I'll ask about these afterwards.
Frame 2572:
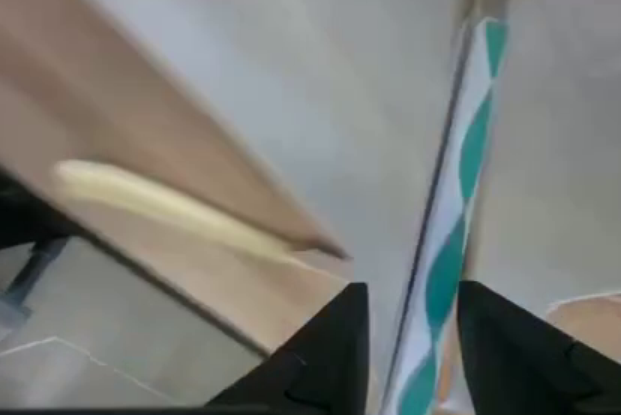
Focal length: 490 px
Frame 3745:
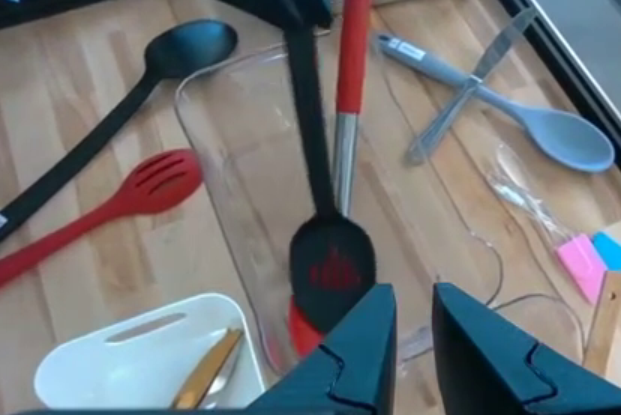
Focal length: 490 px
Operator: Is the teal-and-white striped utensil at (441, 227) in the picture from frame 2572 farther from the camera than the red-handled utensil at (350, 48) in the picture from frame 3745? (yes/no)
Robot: no
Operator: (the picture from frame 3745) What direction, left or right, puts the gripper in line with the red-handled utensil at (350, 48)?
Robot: left
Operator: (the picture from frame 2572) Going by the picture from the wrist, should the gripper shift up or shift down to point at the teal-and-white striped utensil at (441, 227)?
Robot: up
